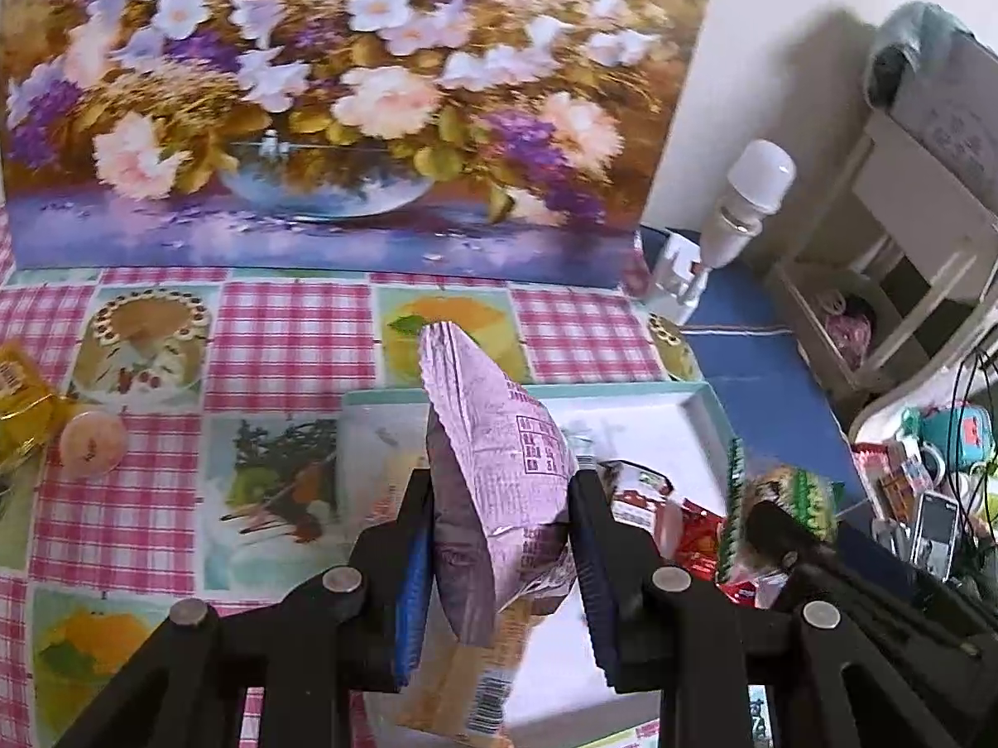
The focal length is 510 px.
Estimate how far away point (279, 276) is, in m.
0.393
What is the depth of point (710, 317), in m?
0.518
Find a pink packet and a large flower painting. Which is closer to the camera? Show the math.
Pink packet: pixel (499, 457), depth: about 10.8 cm
Large flower painting: pixel (310, 31), depth: about 28.9 cm
Depths: 10.8 < 28.9
Closer: pink packet
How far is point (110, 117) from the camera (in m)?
0.274
